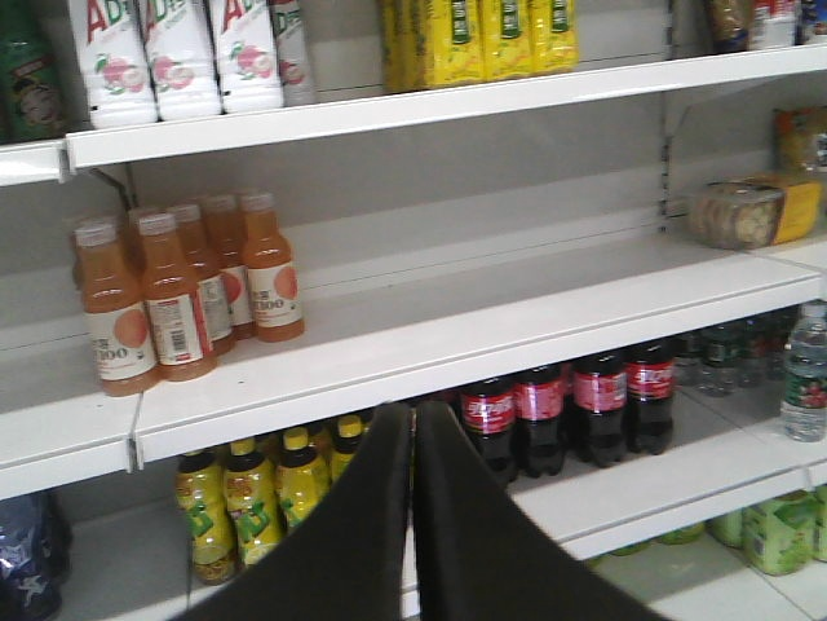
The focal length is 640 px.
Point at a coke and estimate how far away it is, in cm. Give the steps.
Position in the image: (650, 361)
Edge pixels: (629, 396), (673, 397)
Apparent size = √((673 - 629)² + (397 - 396)²) = 44 px
True size ≈ 6.9 cm
Distance from the camera = focal length · true size / apparent size = 640 · 6.9 / 44 = 100.4 cm
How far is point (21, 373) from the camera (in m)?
0.85
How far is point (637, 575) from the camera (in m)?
1.11
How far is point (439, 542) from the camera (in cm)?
7.4
